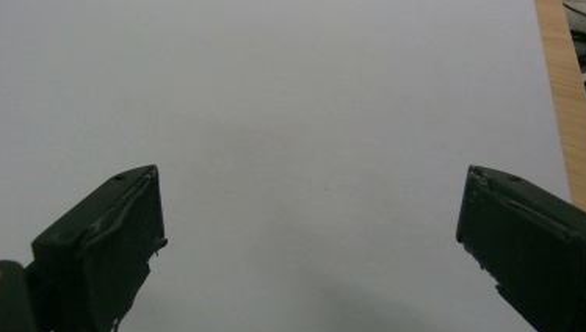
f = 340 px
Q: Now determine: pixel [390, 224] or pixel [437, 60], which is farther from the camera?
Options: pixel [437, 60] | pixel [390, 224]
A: pixel [437, 60]
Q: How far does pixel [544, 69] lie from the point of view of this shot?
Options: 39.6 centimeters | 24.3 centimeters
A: 24.3 centimeters
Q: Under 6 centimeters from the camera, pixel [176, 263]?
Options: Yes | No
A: No
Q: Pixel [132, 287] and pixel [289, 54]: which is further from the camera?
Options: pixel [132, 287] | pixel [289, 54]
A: pixel [289, 54]
